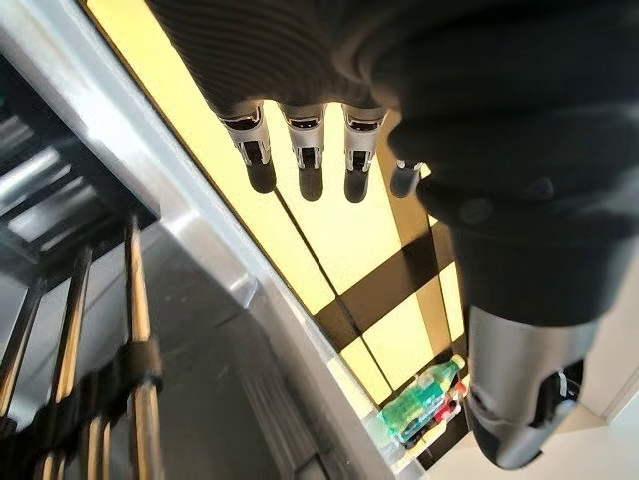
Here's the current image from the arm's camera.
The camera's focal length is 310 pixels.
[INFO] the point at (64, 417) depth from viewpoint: 4 inches.
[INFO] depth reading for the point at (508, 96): 2 inches.
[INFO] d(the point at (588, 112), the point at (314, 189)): 5 inches.
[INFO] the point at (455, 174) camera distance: 2 inches.
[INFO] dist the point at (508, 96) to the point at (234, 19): 2 inches.
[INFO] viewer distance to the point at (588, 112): 2 inches.
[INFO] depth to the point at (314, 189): 7 inches.
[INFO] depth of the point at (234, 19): 2 inches.
